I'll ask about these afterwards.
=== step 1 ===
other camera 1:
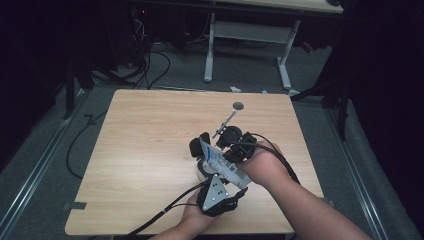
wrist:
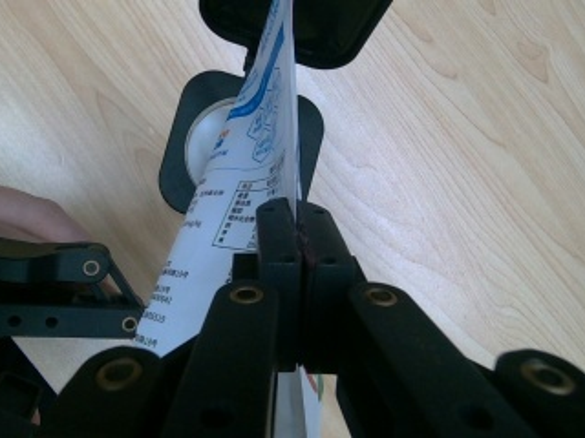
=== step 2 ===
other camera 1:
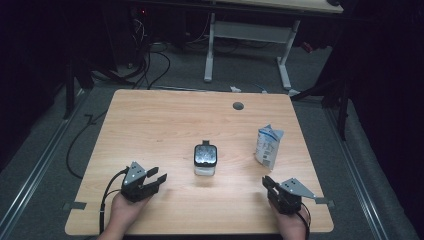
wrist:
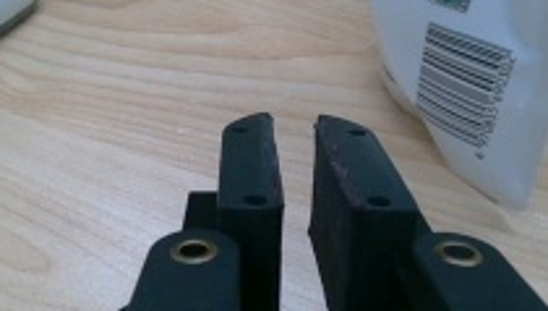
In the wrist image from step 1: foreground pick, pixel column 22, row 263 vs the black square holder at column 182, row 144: pixel column 22, row 263
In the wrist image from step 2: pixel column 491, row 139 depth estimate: 6.4in
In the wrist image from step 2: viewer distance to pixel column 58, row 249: 6.2in
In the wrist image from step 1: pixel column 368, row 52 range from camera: 11.7in
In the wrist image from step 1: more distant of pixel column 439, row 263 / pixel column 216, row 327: pixel column 439, row 263
